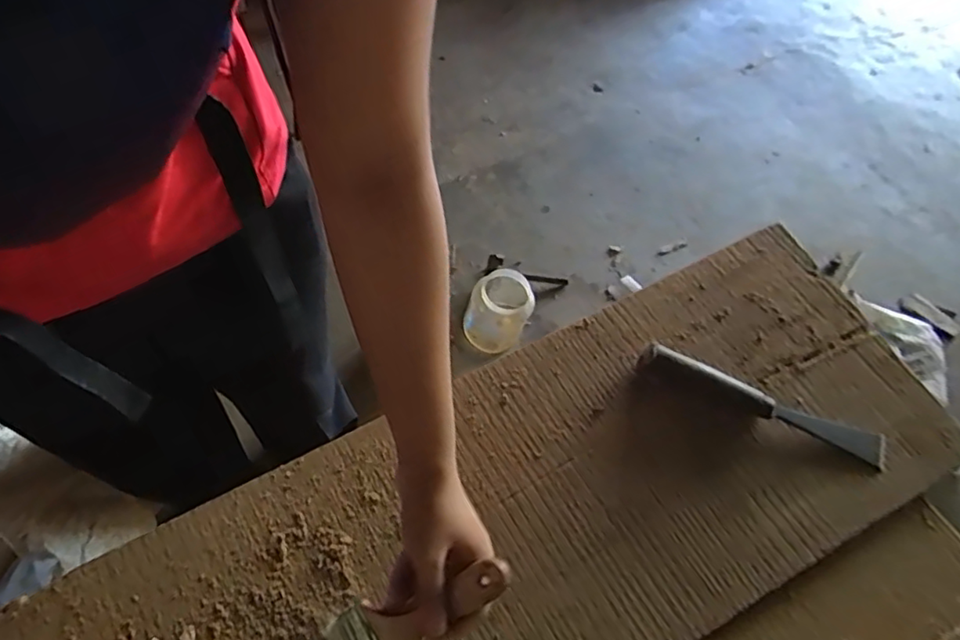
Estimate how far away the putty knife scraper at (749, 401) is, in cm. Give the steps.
Edges: (643, 349), (885, 454)
Actual size ≈ 26.8 cm
Size in the image = sqrt((885 - 643)^2 + (454 - 349)^2) = 264 px
Focal length ≈ 600 px
Distance = focal length * actual size / size in the image = 600 * 26.8 / 264 = 60.9 cm
